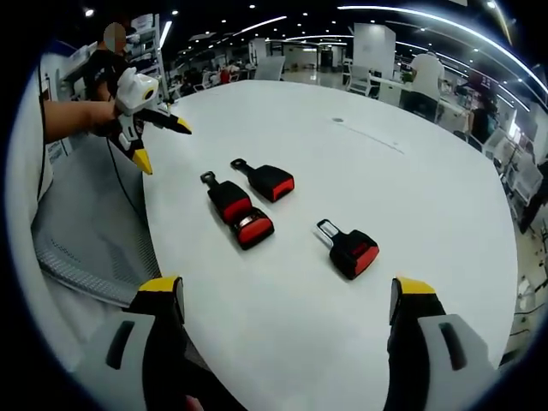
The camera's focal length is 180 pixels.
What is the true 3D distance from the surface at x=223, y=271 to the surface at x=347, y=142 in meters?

approximately 0.455 meters

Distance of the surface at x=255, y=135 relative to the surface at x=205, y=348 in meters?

approximately 0.509 meters

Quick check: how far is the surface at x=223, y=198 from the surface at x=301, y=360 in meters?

approximately 0.245 meters

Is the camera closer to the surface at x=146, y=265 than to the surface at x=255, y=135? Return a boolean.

true

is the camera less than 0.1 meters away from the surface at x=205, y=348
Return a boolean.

false

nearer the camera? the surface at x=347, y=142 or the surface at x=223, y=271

the surface at x=223, y=271

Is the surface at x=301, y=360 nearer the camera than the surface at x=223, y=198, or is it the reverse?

the surface at x=301, y=360

